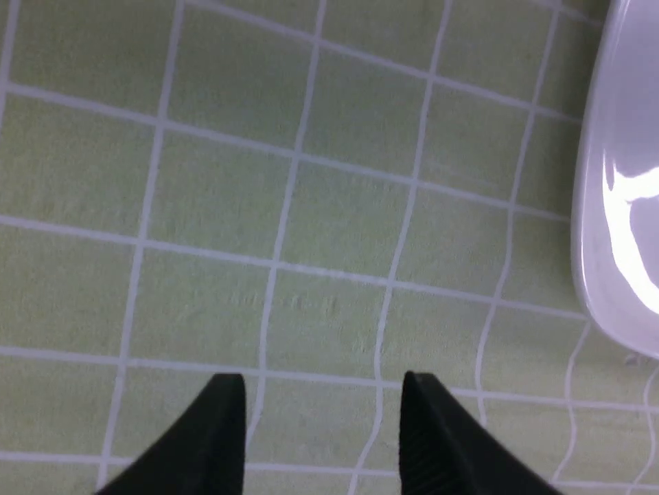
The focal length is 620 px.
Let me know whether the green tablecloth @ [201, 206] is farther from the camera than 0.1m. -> Yes.
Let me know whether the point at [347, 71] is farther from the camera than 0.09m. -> Yes.
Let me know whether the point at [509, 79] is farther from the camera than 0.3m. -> No.
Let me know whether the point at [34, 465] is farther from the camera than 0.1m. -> Yes.
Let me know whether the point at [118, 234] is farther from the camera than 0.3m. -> No.
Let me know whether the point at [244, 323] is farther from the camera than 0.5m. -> No.
